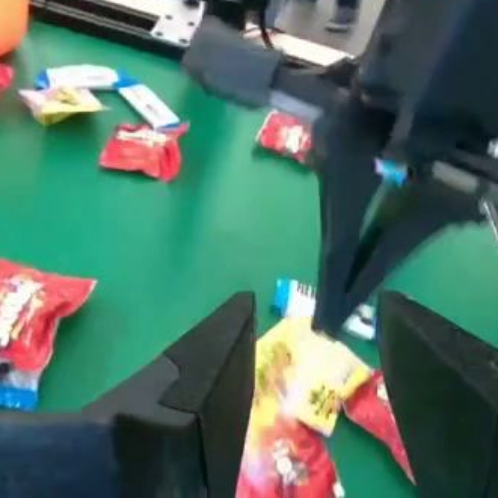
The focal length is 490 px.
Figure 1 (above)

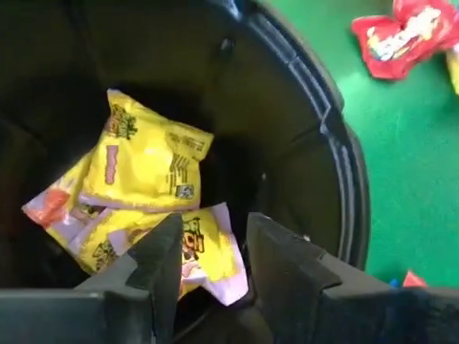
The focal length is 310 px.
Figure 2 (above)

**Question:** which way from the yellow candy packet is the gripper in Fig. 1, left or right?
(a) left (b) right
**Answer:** b

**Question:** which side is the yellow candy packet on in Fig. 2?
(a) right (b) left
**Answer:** b

